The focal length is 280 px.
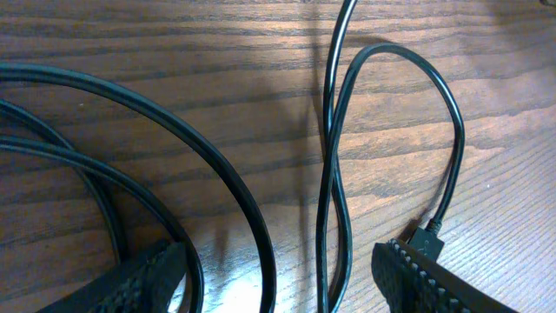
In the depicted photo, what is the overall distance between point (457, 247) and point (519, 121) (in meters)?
0.106

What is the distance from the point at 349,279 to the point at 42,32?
14.9 cm

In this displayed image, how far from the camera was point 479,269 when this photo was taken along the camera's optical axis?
0.588 feet

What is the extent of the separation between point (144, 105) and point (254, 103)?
4.0 cm

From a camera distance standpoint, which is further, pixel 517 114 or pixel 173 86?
pixel 517 114

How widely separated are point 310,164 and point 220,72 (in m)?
0.053

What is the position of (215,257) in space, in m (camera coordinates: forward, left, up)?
(0.105, 0.024, -0.038)

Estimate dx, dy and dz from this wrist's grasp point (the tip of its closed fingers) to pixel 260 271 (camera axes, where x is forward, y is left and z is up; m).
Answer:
(0.017, 0.007, -0.012)

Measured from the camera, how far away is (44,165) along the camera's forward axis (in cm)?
8.2

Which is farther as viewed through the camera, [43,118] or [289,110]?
[289,110]

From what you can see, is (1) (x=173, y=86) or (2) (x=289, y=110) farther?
(2) (x=289, y=110)

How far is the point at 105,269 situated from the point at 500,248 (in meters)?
0.230

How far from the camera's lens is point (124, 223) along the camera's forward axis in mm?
91

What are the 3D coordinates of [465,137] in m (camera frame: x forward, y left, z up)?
(0.166, -0.109, 0.011)

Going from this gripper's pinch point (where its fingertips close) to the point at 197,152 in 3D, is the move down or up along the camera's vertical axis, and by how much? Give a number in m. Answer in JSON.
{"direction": "up", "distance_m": 0.035}

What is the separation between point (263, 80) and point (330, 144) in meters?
0.038

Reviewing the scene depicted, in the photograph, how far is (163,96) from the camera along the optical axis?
9.7 cm

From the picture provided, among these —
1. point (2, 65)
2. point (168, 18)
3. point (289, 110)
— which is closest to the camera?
point (2, 65)

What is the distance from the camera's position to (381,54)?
14.2cm

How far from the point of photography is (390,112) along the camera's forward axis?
0.472 ft

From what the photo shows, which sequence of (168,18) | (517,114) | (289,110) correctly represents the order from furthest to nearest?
(517,114) → (289,110) → (168,18)

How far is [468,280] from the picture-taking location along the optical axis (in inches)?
6.83

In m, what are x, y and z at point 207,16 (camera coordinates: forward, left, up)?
(0.103, 0.027, 0.052)

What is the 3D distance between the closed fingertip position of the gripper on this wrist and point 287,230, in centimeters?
2.3

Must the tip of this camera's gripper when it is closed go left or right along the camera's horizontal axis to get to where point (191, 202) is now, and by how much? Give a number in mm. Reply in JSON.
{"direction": "left", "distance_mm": 31}

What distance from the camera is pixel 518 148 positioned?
0.650 feet

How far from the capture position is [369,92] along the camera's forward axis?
0.138 metres
